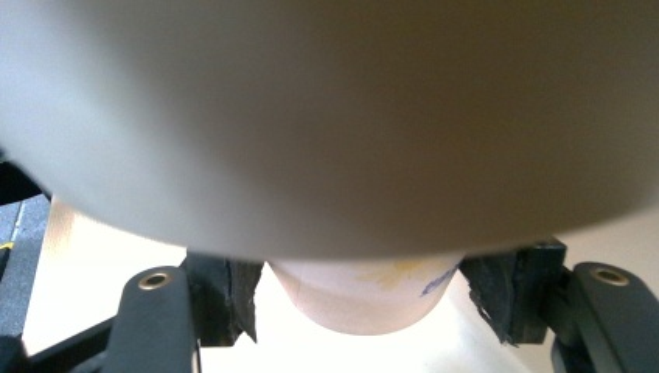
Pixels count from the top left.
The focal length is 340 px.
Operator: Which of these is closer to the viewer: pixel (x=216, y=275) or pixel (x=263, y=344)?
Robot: Pixel (x=216, y=275)
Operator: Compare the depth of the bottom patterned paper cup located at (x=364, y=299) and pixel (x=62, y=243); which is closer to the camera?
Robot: The bottom patterned paper cup located at (x=364, y=299)
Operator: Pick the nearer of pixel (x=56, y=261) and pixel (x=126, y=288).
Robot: Pixel (x=126, y=288)
